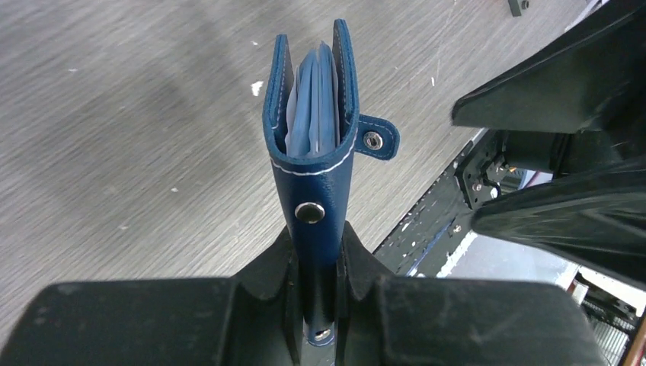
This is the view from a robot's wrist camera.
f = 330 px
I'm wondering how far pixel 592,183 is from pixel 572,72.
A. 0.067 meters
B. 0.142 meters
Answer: A.
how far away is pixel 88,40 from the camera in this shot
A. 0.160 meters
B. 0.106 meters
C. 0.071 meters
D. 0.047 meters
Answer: A.
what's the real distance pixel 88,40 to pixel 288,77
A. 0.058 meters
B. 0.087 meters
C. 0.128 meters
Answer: C.
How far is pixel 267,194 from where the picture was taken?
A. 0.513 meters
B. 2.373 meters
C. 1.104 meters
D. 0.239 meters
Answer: D.
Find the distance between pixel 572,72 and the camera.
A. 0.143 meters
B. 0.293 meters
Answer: A.
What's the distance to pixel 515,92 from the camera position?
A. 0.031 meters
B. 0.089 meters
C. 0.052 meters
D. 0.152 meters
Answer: D.
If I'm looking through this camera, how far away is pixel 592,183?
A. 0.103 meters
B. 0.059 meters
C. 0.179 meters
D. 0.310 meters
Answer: A.
